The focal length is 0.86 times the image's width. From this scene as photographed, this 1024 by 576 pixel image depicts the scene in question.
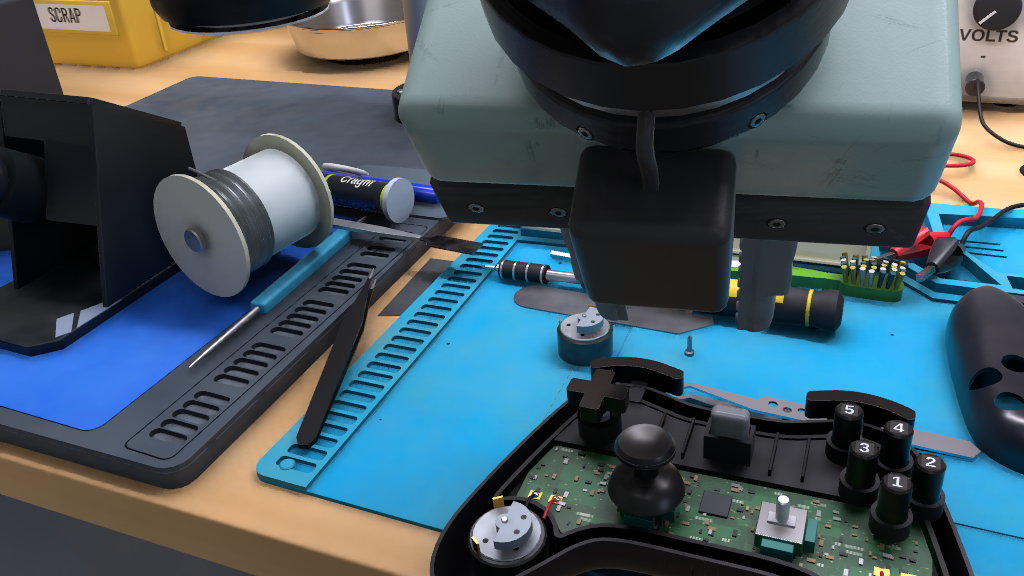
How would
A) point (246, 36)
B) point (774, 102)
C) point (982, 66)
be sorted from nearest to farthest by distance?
point (774, 102), point (982, 66), point (246, 36)

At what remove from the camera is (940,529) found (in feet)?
0.866

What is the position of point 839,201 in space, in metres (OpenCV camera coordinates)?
(0.069, -0.018, 0.189)

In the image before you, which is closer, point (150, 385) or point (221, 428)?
point (221, 428)

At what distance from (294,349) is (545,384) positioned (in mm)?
113

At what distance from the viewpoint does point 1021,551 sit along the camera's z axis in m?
0.282

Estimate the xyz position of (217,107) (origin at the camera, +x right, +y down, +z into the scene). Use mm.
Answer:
(-233, -143, 703)

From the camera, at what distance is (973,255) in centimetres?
44.4

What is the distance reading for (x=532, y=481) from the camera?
29.5cm

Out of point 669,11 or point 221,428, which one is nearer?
point 669,11

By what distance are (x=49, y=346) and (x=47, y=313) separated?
29 millimetres

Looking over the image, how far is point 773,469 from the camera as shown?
0.938ft

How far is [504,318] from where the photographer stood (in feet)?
1.384

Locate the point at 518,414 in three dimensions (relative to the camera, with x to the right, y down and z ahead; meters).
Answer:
(0.003, 0.051, 0.358)

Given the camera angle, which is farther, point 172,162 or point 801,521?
point 172,162

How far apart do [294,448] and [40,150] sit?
224 millimetres

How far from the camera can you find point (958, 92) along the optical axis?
0.165 m

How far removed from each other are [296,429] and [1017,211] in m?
0.381

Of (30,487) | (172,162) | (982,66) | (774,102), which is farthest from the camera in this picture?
(982,66)

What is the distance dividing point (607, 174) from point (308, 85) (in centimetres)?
60.7

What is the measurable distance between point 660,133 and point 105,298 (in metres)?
0.344

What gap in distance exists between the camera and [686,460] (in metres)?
0.293

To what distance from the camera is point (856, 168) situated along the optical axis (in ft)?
0.576
